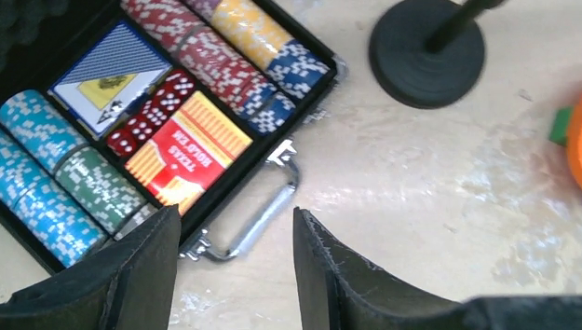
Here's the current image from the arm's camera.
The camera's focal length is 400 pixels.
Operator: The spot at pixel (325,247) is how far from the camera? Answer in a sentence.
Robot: The spot at pixel (325,247) appears at a camera distance of 10.2cm.
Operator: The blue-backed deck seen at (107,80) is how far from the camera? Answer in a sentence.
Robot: The blue-backed deck seen at (107,80) appears at a camera distance of 33.6cm.
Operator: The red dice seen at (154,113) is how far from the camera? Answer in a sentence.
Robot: The red dice seen at (154,113) appears at a camera distance of 33.4cm.
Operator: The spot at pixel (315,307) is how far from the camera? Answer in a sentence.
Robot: The spot at pixel (315,307) appears at a camera distance of 9.6cm.
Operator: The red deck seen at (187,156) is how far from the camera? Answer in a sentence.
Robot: The red deck seen at (187,156) appears at a camera distance of 33.5cm.
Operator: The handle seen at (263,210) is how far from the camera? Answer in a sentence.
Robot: The handle seen at (263,210) appears at a camera distance of 35.4cm.
